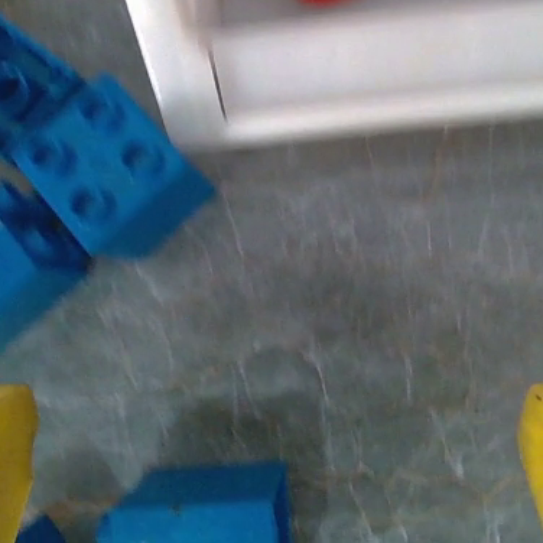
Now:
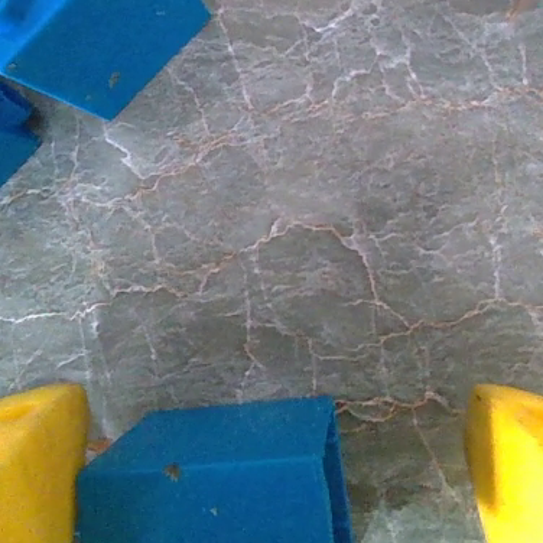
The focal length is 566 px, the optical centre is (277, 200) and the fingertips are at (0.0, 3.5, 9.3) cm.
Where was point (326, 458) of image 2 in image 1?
[275, 503]
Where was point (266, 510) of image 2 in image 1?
[232, 539]
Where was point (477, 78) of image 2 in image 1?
[397, 245]
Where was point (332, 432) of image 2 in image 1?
[283, 487]
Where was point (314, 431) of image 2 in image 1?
[270, 485]
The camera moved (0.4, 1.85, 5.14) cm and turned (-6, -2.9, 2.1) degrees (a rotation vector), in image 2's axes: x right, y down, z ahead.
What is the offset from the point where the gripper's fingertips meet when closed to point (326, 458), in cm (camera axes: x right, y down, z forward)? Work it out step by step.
In image 1: (275, 503)
Lens distortion: too large to triangulate
Depth ≈ 8.8 cm
Right of the camera = (x - centre x) × depth / focal length = (326 - 277) × 8.8 / 566 = 0.8 cm
Down from the camera = (y - centre y) × depth / focal length = (458 - 200) × 8.8 / 566 = 4.0 cm
Offset = (right, down, depth) - fingertips = (0.8, 4.0, 8.8) - (0.0, 3.5, 9.3) = (0.8, 0.5, -0.5) cm
Between the fingers? yes
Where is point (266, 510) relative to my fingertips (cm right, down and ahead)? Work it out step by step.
In image 1: (232, 539)
Lens distortion: too large to triangulate
Depth ≈ 8.1 cm
Right of the camera = (x - centre x) × depth / focal length = (266 - 277) × 8.1 / 566 = -0.2 cm
Down from the camera = (y - centre y) × depth / focal length = (510 - 200) × 8.1 / 566 = 4.4 cm
Offset = (right, down, depth) - fingertips = (-0.2, 4.4, 8.1) - (0.0, 3.5, 9.3) = (-0.2, 0.9, -1.2) cm
Between the fingers? yes
